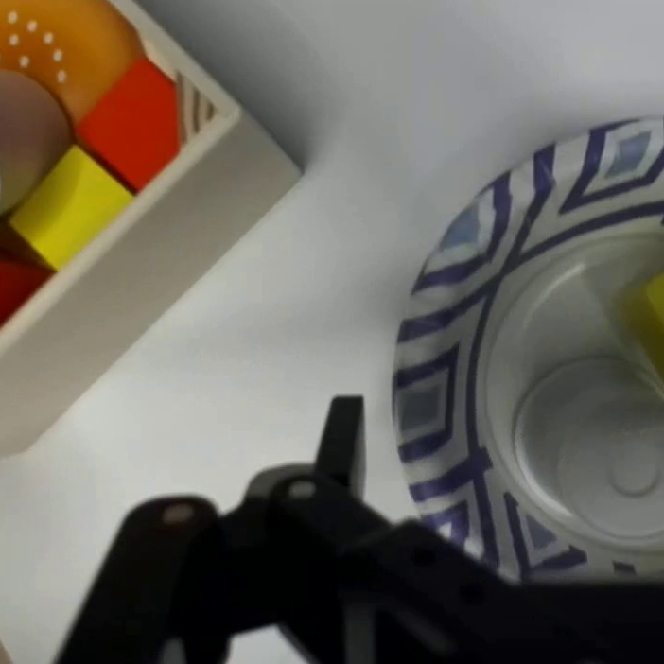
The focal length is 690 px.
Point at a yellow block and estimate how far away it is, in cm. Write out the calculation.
Position in the image: (75, 204)
Edge pixels: (32, 249), (104, 171)
Size in pixels = √((104 - 32)² + (249 - 171)²) = 106 px
Physical size ≈ 2.9 cm
Depth = focal length × physical size / size in pixels = 690 × 2.9 / 106 = 18.9 cm
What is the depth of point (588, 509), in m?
0.178
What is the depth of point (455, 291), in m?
0.183
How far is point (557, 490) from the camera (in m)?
0.194
